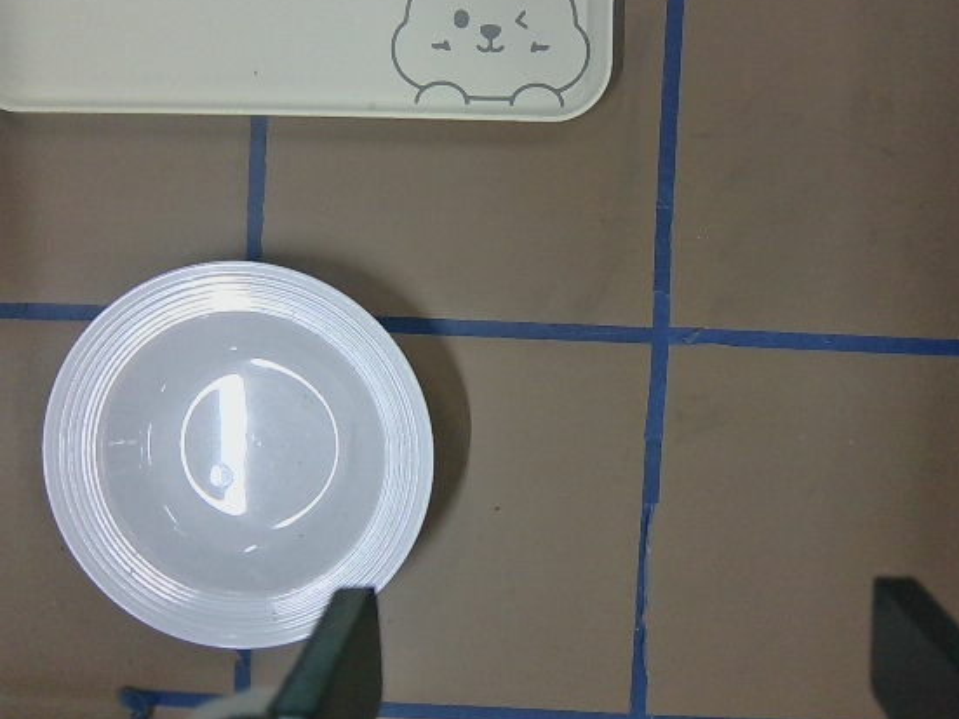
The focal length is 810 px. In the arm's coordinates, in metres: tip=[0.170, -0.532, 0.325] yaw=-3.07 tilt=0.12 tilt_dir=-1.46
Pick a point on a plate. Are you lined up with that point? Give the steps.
Plate: at (237, 476)
Spot straight below the gripper: (586, 410)
Offset right in the picture ~ -0.211 m
Offset up in the picture ~ -0.033 m
Picture right, in the arm's axes = (cos(yaw), sin(yaw)) = (cos(-3.07), sin(-3.07)) = (-0.997, -0.072)
Picture up, in the arm's axes = (-sin(yaw), cos(yaw)) = (0.072, -0.997)
Move = offset right * picture right + offset up * picture up = -0.211 * (-0.997, -0.072) + (-0.033) * (0.072, -0.997) = (0.208, 0.048) m
New position = tip + move = (0.170, -0.532) + (0.208, 0.048) = (0.378, -0.484) m
Distance to move = sqrt(0.208**2 + 0.048**2) = 0.213 m
Lined up (within 0.02 m)? 0.213 >= 0.02, so no
